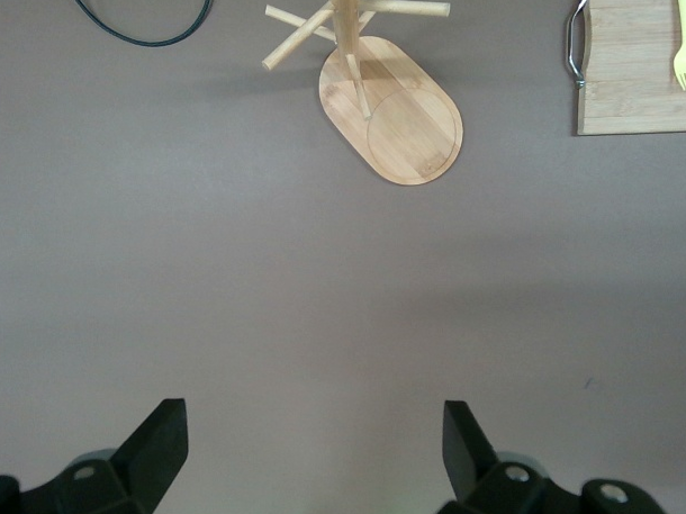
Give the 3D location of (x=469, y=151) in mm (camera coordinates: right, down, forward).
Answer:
(174, -145, 599)

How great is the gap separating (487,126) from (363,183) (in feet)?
0.61

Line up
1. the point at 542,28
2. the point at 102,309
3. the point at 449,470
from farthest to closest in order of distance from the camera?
the point at 102,309 > the point at 542,28 > the point at 449,470

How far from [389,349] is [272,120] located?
367 mm

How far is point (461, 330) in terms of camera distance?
2.085 feet

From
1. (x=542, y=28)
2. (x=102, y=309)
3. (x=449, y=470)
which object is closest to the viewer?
(x=449, y=470)

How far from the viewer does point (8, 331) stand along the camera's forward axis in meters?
0.66

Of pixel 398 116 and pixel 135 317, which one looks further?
pixel 135 317

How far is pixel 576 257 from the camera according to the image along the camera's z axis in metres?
0.61

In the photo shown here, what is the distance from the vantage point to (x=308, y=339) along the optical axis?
0.65 meters

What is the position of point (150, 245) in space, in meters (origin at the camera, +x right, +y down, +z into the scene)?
(-0.282, -0.016, 0.634)

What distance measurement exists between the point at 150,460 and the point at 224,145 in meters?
0.54

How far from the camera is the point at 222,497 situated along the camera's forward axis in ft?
2.26

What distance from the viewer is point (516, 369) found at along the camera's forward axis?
25.25 inches

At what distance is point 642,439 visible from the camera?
25.60 inches

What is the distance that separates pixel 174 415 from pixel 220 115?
21.21 inches

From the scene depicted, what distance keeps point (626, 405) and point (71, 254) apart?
0.86m

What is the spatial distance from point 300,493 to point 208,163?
20.68 inches

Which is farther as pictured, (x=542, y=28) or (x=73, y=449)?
(x=73, y=449)

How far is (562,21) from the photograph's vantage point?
1.875 ft

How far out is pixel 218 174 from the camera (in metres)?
0.62

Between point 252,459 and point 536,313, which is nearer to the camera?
point 536,313

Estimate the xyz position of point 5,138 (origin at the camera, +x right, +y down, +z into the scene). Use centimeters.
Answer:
(-48.3, -16.9, 61.9)
